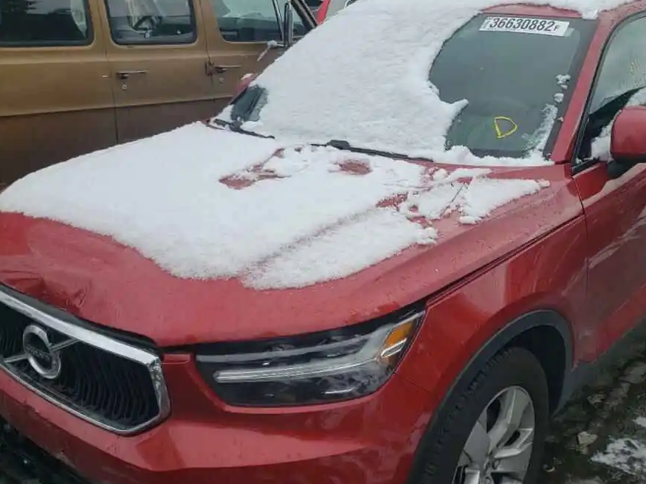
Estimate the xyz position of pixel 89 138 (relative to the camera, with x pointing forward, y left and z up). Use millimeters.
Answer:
(4772, 1462, 646)

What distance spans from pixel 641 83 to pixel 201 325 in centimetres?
236

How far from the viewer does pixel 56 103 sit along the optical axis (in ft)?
15.0

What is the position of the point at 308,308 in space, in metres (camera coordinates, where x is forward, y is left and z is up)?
(1.86, 0.03, -0.17)

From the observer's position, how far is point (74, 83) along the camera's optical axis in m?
4.68

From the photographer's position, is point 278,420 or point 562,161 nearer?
point 278,420

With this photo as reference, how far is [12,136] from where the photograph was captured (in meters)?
4.36

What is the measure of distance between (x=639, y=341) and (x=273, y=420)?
9.86 ft

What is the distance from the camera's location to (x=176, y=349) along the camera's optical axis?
1850 millimetres

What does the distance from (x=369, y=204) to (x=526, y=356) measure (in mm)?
710

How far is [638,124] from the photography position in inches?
104

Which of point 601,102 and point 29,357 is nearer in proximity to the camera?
point 29,357

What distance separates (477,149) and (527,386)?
0.90 m

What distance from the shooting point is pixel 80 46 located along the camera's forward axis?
474 cm

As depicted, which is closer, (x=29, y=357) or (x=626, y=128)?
(x=29, y=357)

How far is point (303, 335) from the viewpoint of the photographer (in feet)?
6.08

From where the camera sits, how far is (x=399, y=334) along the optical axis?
1.94 metres

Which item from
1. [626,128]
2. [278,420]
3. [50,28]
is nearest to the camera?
[278,420]

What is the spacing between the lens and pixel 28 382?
2.23 meters

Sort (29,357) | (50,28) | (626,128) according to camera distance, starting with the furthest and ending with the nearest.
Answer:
(50,28)
(626,128)
(29,357)

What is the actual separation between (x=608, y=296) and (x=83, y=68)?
3429 millimetres

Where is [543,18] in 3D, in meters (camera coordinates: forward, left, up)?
(3.10, -0.91, 0.92)

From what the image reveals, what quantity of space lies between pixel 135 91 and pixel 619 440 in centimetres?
363
